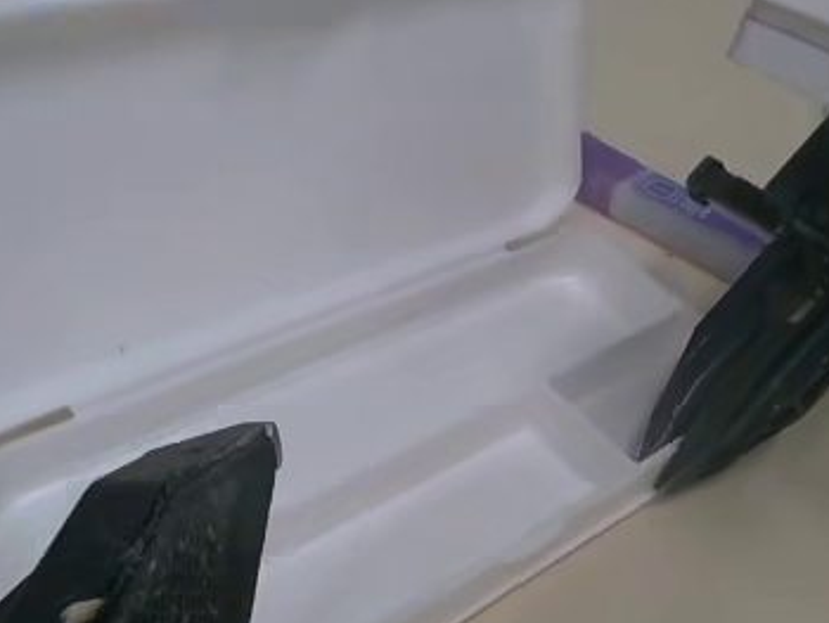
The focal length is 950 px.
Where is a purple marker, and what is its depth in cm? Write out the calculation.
Position in the image: (659, 204)
Edges: (648, 238), (679, 182)
Span in pixels = √((679 - 648)² + (238 - 182)²) = 64 px
True span ≈ 2.4 cm
Depth = focal length · true span / span in pixels = 950 · 2.4 / 64 = 35.6 cm
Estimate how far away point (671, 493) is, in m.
0.24
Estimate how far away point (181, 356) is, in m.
0.24
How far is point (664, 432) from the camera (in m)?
0.25
